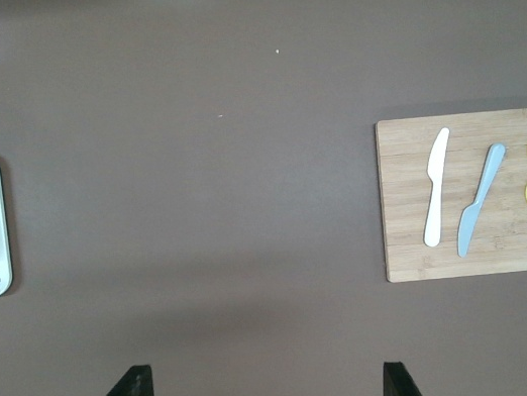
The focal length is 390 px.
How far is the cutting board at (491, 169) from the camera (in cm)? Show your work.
Physical span ≈ 23.4 cm
Endpoints: (487, 112), (500, 271)
Apparent span = √((500 - 487)² + (271 - 112)²) = 160 px
Depth = focal length × physical span / apparent span = 390 × 23.4 / 160 = 57.0 cm
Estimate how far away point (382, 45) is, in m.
0.57
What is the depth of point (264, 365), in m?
0.59
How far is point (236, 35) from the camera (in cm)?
57.2
